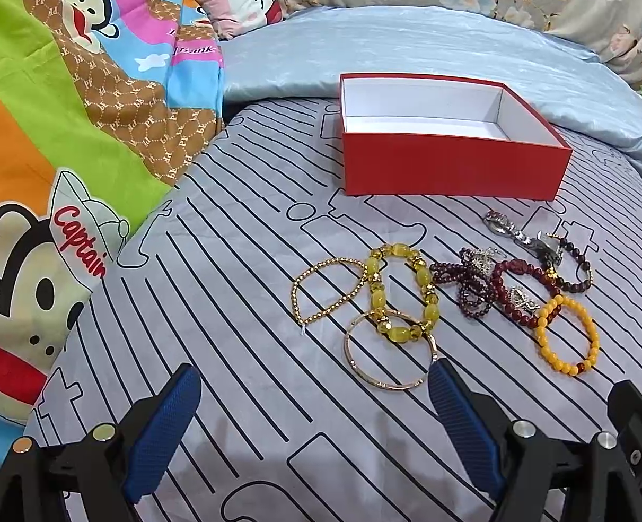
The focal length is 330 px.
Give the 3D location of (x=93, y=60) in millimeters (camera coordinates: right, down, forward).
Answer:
(-296, -270, 291)

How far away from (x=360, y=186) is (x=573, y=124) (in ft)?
1.371

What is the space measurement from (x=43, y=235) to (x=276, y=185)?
22.9 centimetres

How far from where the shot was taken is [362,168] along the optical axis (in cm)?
28.0

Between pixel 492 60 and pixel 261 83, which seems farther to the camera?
pixel 492 60

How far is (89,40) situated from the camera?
297mm

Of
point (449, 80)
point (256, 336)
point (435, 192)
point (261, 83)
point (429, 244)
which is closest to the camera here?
point (256, 336)

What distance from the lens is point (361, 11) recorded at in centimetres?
86.8

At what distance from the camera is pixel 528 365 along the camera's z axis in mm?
182

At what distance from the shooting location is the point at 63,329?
207 mm

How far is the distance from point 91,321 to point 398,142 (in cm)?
29.6

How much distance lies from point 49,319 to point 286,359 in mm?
198

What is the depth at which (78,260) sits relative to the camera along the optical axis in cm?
23.7

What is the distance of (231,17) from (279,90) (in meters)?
0.560

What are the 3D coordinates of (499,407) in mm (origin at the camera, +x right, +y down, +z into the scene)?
(53, 43, 79)

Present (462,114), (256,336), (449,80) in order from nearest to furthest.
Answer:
1. (256,336)
2. (449,80)
3. (462,114)

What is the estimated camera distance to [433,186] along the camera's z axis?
0.930 feet

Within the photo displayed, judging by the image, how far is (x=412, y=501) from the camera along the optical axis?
0.138 metres

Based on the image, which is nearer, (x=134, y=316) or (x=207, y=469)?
(x=207, y=469)

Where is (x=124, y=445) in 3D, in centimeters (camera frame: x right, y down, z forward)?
(-5.0, 4.7, 6.2)

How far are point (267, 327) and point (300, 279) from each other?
0.145 ft

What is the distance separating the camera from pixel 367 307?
0.225 meters
